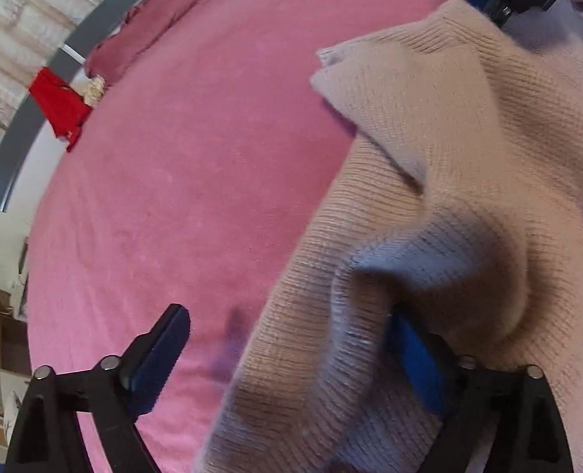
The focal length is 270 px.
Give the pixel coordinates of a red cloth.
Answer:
(60, 108)

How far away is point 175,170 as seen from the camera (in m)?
0.226

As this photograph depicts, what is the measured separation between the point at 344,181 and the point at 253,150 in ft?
0.297

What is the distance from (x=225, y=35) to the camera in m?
0.336

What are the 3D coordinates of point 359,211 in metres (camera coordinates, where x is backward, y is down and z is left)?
(-0.111, -0.010, -0.028)

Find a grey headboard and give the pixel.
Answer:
(21,132)

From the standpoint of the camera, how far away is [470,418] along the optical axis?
0.040m

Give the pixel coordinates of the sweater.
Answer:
(484, 198)

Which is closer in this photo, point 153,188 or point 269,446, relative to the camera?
point 269,446

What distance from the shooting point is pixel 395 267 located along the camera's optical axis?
0.292 feet

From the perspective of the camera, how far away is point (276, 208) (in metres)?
0.155

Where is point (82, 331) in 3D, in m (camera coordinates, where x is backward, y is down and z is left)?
(-0.224, 0.110, 0.236)

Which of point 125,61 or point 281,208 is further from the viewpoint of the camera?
point 125,61

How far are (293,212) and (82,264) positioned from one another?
1.007 ft

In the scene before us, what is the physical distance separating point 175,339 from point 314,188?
0.104 m

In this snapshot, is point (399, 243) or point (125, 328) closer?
point (399, 243)

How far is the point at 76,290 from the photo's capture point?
265 mm

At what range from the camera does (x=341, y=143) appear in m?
0.152

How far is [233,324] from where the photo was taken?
0.139 m

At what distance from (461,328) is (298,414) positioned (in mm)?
69
